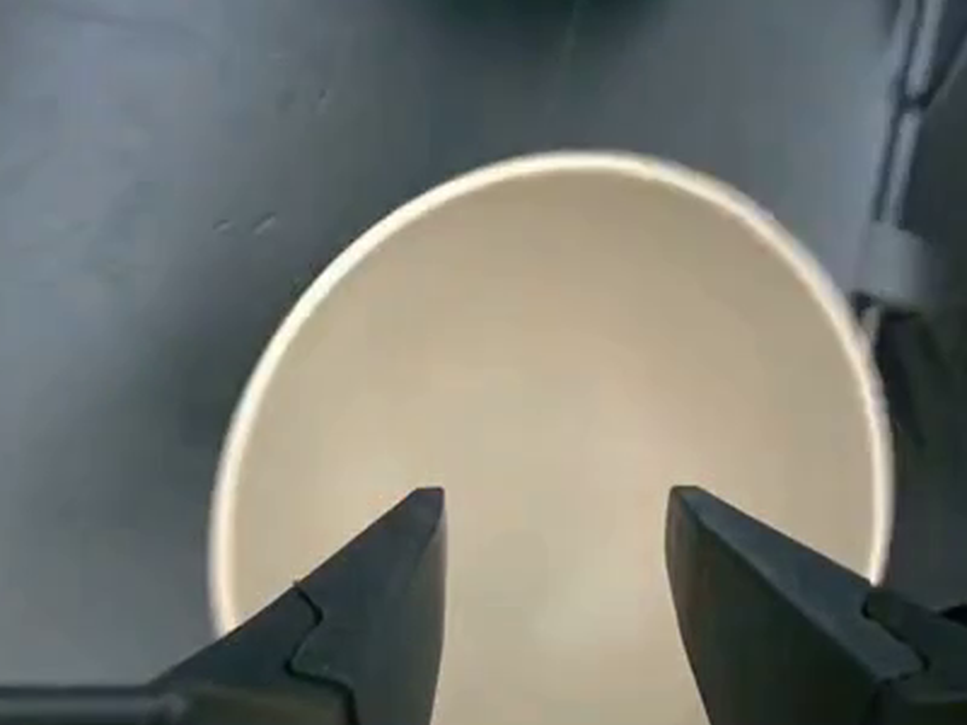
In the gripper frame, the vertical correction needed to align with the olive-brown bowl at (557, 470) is 4.5 cm down.
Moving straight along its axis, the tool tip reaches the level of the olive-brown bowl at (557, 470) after 11.2 cm.
